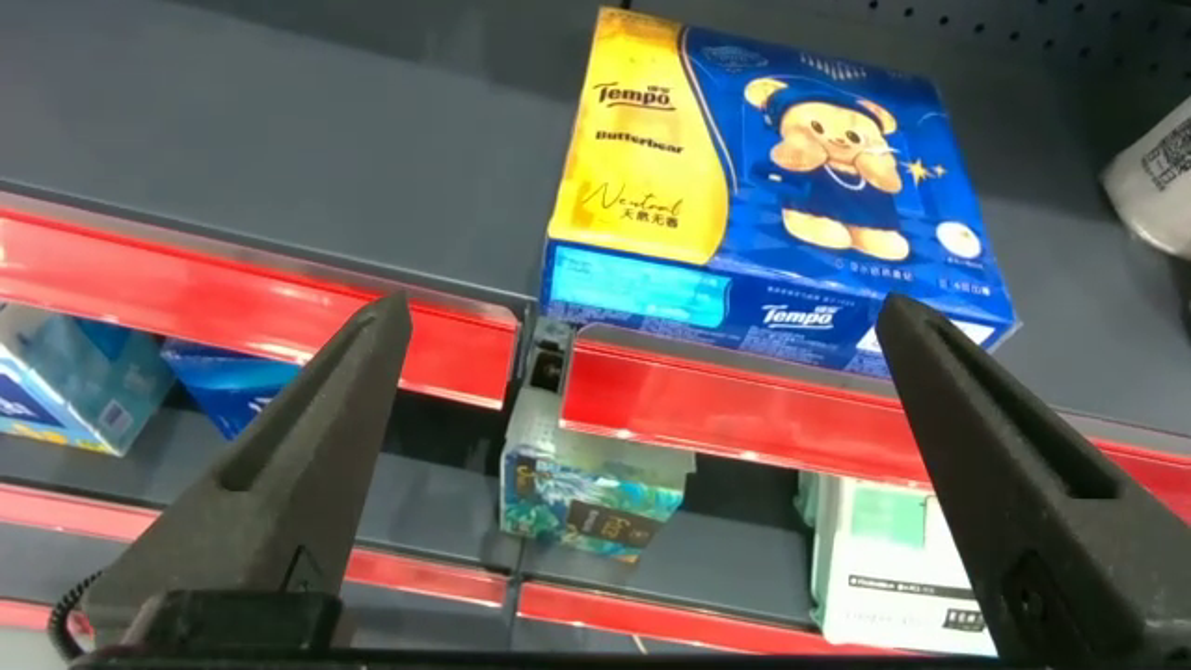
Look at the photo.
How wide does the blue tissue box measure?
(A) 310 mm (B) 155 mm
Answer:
(B)
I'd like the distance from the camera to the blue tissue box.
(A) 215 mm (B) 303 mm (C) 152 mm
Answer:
(A)
